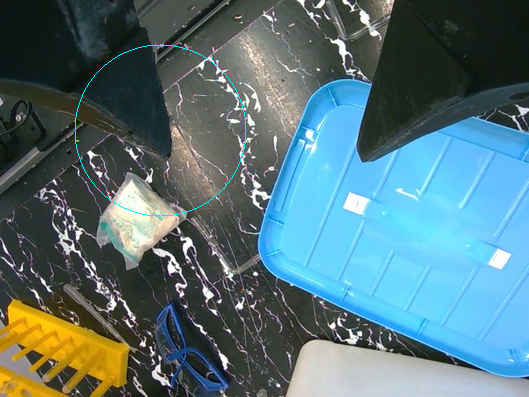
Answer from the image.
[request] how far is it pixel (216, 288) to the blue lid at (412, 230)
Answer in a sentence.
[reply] My estimate is 261 mm.
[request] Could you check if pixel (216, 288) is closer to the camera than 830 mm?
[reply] yep
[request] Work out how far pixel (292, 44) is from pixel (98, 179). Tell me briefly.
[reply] About 316 mm, straight-line.
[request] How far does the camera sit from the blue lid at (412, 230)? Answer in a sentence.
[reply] The blue lid at (412, 230) sits about 345 mm away.
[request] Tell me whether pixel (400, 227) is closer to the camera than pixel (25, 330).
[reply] yep
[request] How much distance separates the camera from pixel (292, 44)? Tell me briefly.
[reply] 342 mm from the camera.
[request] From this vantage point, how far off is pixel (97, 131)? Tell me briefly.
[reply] Around 437 mm.
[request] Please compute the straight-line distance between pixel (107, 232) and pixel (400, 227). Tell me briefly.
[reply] Close to 358 mm.
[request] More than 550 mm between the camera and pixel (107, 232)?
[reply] nope
